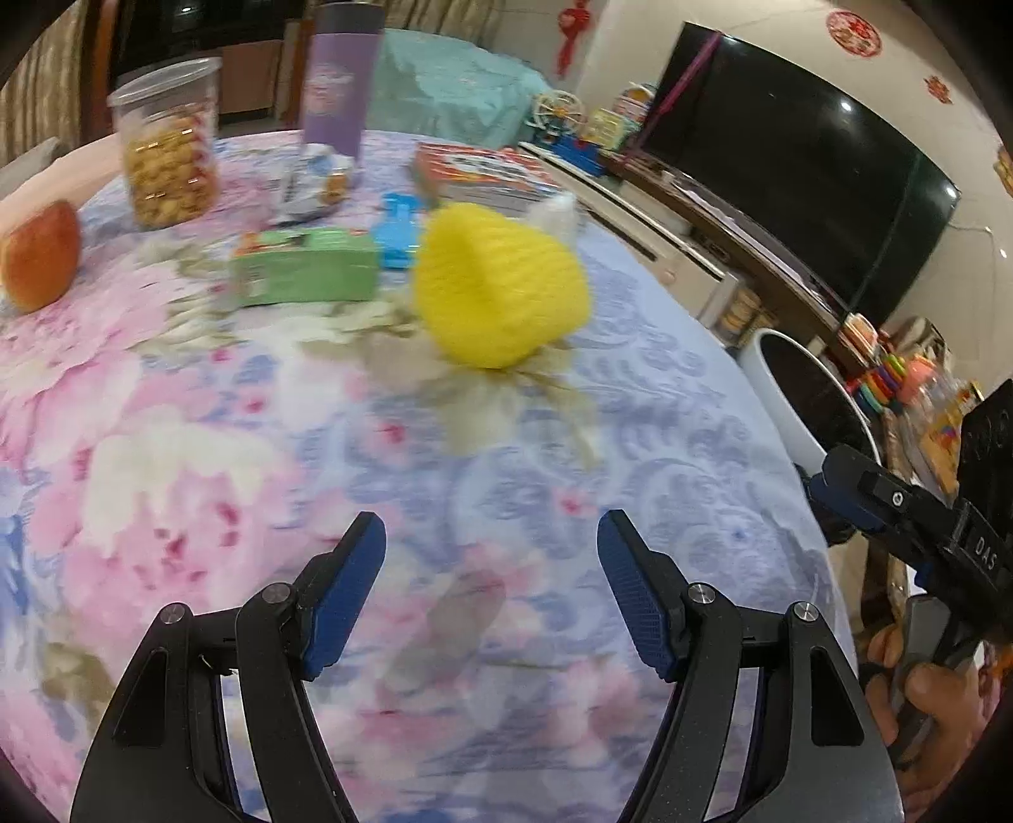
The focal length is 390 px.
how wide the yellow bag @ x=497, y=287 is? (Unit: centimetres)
about 8.6 cm
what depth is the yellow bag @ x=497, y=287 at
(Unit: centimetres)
about 15.1 cm
